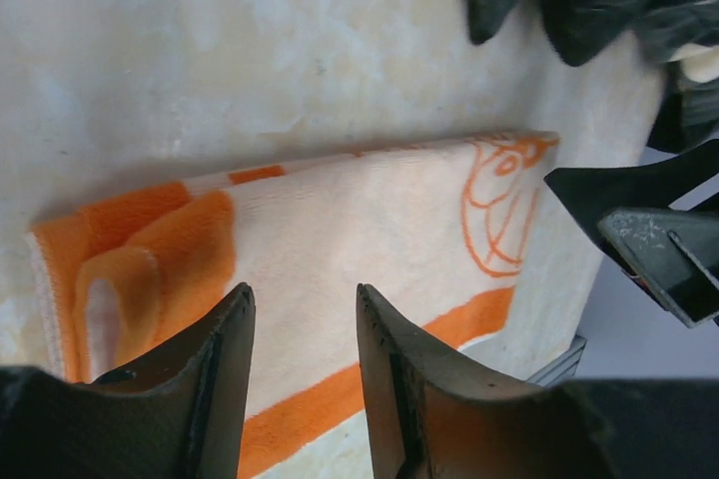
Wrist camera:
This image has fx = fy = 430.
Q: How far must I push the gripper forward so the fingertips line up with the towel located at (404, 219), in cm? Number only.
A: 8.7
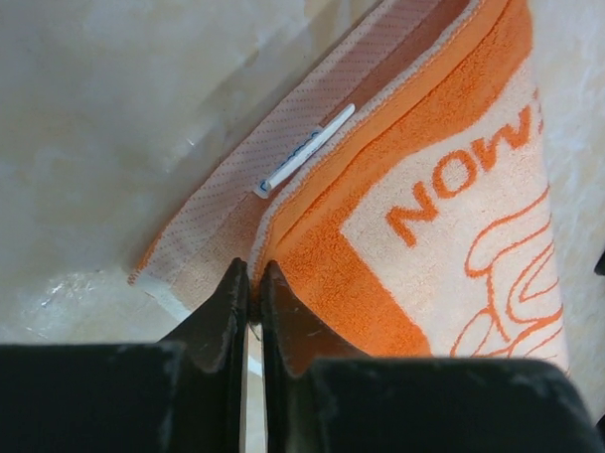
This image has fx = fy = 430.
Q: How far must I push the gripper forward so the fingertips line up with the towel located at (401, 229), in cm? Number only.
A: 4.5
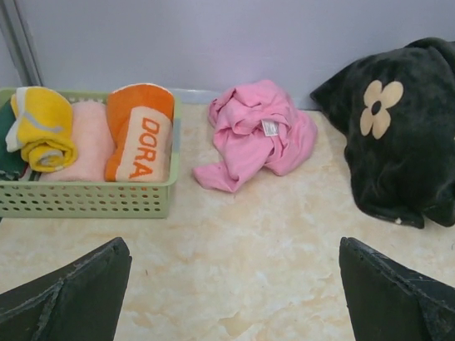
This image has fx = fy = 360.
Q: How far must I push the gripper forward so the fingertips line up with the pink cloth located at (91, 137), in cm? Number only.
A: 32.6
